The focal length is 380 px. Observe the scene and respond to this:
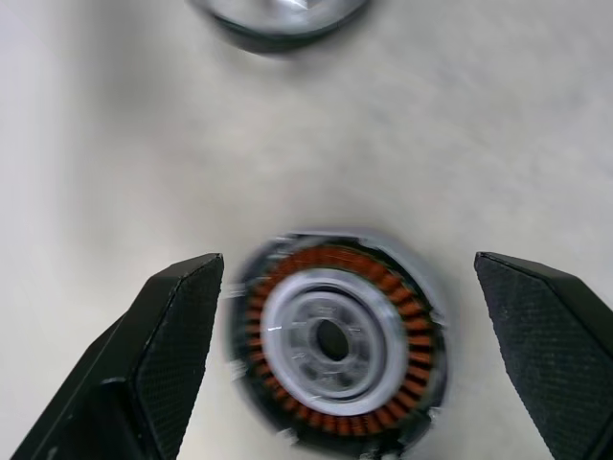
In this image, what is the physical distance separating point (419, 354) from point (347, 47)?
0.389 ft

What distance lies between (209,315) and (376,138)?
9.6 cm

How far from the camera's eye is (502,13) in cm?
12.8

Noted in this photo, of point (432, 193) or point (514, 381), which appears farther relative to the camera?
point (432, 193)

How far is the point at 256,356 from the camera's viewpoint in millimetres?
150

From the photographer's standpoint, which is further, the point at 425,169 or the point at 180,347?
the point at 425,169

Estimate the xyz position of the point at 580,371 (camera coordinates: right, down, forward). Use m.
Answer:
(0.047, 0.024, 0.063)

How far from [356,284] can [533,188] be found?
0.227ft

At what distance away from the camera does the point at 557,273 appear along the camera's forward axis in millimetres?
76

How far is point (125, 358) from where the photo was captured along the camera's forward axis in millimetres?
58

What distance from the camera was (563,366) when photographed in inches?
2.64

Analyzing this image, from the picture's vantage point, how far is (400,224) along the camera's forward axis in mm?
144

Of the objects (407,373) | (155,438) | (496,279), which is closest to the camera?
(155,438)

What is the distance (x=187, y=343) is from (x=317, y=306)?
0.068 m

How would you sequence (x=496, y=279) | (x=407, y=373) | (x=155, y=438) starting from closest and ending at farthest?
(x=155, y=438) < (x=496, y=279) < (x=407, y=373)

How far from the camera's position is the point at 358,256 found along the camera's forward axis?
0.428 ft

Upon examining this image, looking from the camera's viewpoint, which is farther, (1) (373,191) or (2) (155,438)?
(1) (373,191)

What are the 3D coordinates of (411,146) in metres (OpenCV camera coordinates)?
(0.040, -0.032, 0.144)

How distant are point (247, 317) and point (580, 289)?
0.368 ft

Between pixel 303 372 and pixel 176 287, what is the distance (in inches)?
3.36

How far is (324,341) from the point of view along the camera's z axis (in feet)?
0.457

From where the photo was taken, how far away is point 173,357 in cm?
6.9

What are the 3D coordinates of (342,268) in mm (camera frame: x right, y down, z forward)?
(13, 13, 131)
